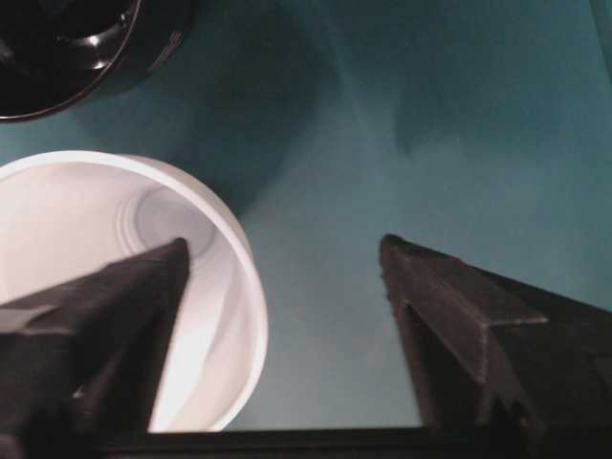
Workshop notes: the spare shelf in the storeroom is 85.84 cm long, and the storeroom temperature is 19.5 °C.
[request] Can you tell how far the spot at column 86, row 202 is from the camera in centimetres?
[reply] Estimated at 18.3cm.
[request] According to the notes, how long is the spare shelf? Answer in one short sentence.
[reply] The spare shelf is 85.84 cm long.
[request] What's the camera depth reading for pixel column 259, row 422 in centimetres?
[reply] The camera is 24.1cm from pixel column 259, row 422.
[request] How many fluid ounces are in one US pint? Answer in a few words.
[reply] 16 fluid ounces
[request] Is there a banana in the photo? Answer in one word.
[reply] No
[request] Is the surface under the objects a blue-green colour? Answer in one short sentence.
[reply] Yes, the surface is blue-green.
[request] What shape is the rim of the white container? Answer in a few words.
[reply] Round and curved
[request] what is distance of the spot at column 66, row 48 to the camera
I need it in centimetres.
[reply] Maybe 18.4cm.
